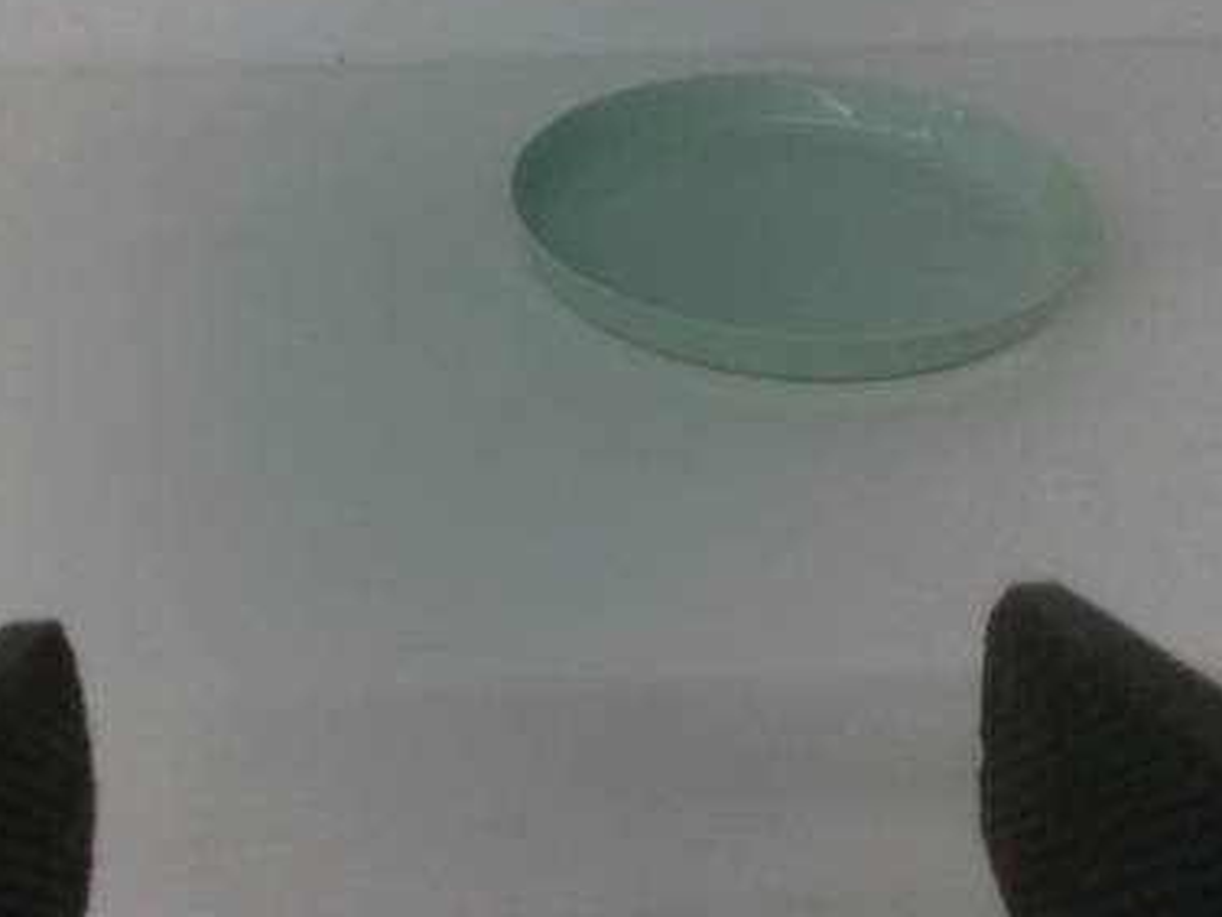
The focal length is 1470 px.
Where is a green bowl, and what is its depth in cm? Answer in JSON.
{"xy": [807, 229], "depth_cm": 49.7}
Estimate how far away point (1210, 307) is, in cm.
45.7
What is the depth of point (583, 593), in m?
0.349
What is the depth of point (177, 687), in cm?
32.4
